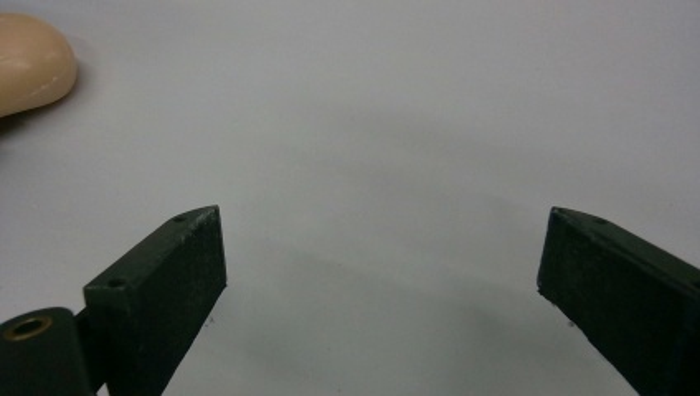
From the viewpoint of this photo, pixel (327,88) is 0.165 m away.
The estimated depth of the soap bar at (28,63) from the camera is 0.143 m.
Relative to the camera, pixel (382,51) sits at a depth of 0.179 m.
The camera is separated from pixel (367,246) by 0.124 m.
The distance from the camera to pixel (577,113) is 0.159 m.
